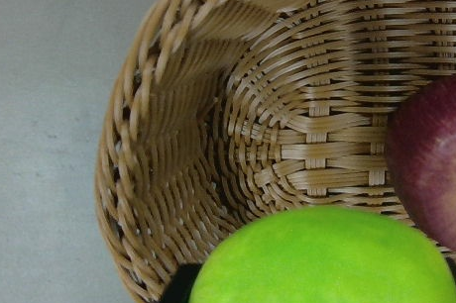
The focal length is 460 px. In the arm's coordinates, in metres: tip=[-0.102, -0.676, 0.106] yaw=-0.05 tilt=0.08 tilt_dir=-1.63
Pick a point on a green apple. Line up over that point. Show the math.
Green apple: pixel (310, 276)
Going straight down, the gripper lands at: (300, 185)
Offset right in the picture: about -0.003 m
Offset up in the picture: about 0.028 m (measured parallel to the ground, though from here the point appears below the landing spot)
Picture right, in the arm's axes = (cos(yaw), sin(yaw)) = (cos(-0.05), sin(-0.05)) = (0.999, -0.050)
Picture up, in the arm's axes = (-sin(yaw), cos(yaw)) = (0.050, 0.999)
Move = offset right * picture right + offset up * picture up = -0.003 * (0.999, -0.050) + 0.028 * (0.050, 0.999) = (-0.002, 0.028) m
Goal = tip + move = (-0.102, -0.676) + (-0.002, 0.028) = (-0.104, -0.648) m
Length of the move = sqrt((-0.002)^2 + 0.028^2) = 0.028 m
Lined up before the move (within 0.02 m)? 0.028 >= 0.02, so no
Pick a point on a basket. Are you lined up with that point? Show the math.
Basket: pixel (269, 68)
Going straight down, the gripper lands at: (300, 185)
Offset right in the picture: about -0.015 m
Offset up in the picture: about 0.063 m
Picture right, in the arm's axes = (cos(yaw), sin(yaw)) = (cos(-0.05), sin(-0.05)) = (0.999, -0.050)
Picture up, in the arm's axes = (-sin(yaw), cos(yaw)) = (0.050, 0.999)
Move = offset right * picture right + offset up * picture up = -0.015 * (0.999, -0.050) + 0.063 * (0.050, 0.999) = (-0.012, 0.064) m
Goal = tip + move = (-0.102, -0.676) + (-0.012, 0.064) = (-0.114, -0.612) m
Length of the move = sqrt((-0.012)^2 + 0.064^2) = 0.065 m
Lined up (within 0.02 m)? 0.065 >= 0.02, so no
